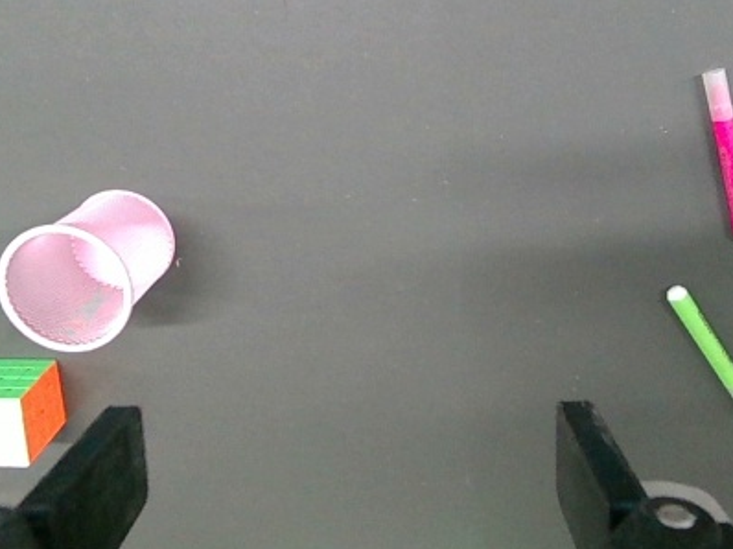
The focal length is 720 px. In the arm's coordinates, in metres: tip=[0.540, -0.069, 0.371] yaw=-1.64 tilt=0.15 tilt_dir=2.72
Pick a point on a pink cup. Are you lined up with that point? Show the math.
Pink cup: at (70, 279)
Where the gripper would land: (409, 150)
Error right in the image ≈ -0.255 m
Error up in the image ≈ -0.090 m
Image right, in the arm's axes = (cos(yaw), sin(yaw)) = (cos(-1.64), sin(-1.64)) = (-0.069, -0.998)
Image up, in the arm's axes = (-sin(yaw), cos(yaw)) = (0.998, -0.069)
Move = error right × image right + error up × image up = -0.255 × (-0.069, -0.998) + (-0.090) × (0.998, -0.069) = (-0.072, 0.261) m
Target = tip + move = (0.540, -0.069) + (-0.072, 0.261) = (0.468, 0.192) m
Distance to move = √((-0.072)² + 0.261²) = 0.271 m
Lined up (within 0.02 m)? 0.271 ≥ 0.02, so no
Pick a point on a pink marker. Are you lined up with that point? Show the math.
Pink marker: at (721, 109)
Where the gripper would land: (409, 150)
Error right in the image ≈ 0.221 m
Error up in the image ≈ 0.029 m
Image right, in the arm's axes = (cos(yaw), sin(yaw)) = (cos(-1.64), sin(-1.64)) = (-0.069, -0.998)
Image up, in the arm's axes = (-sin(yaw), cos(yaw)) = (0.998, -0.069)
Move = error right × image right + error up × image up = 0.221 × (-0.069, -0.998) + 0.029 × (0.998, -0.069) = (0.014, -0.223) m
Target = tip + move = (0.540, -0.069) + (0.014, -0.223) = (0.554, -0.292) m
Distance to move = √(0.014² + (-0.223)²) = 0.223 m
Lined up (within 0.02 m)? 0.223 ≥ 0.02, so no
